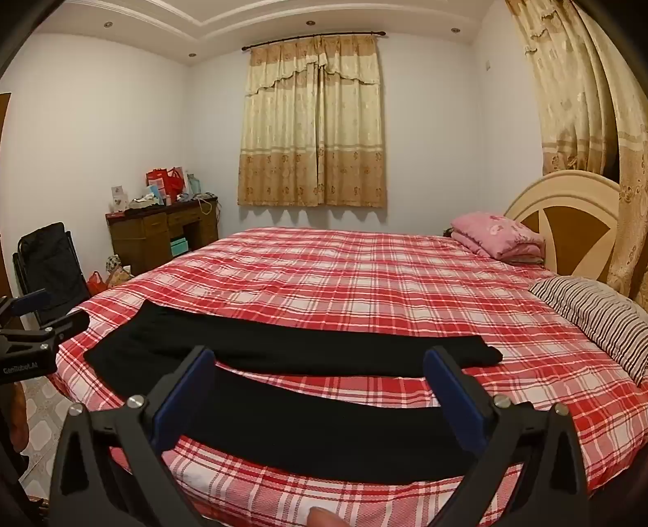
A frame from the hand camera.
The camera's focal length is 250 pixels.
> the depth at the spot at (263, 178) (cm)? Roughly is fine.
239 cm or so.
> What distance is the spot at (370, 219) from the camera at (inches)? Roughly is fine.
Close to 93 in.
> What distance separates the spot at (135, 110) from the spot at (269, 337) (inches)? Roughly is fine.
About 109 in, straight-line.
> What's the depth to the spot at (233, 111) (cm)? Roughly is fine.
I'd estimate 227 cm.
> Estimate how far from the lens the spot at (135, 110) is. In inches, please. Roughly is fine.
I'd say 65 in.
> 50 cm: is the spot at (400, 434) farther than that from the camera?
No.
